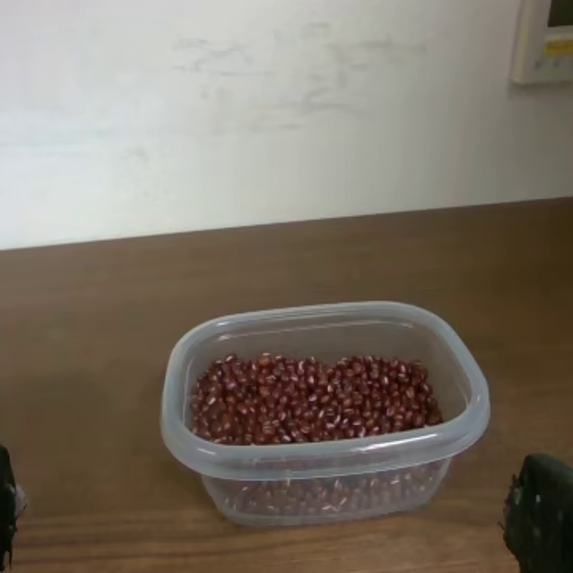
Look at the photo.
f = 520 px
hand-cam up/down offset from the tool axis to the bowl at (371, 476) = Down 11.2 cm.
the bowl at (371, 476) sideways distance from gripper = Right 4.8 cm.
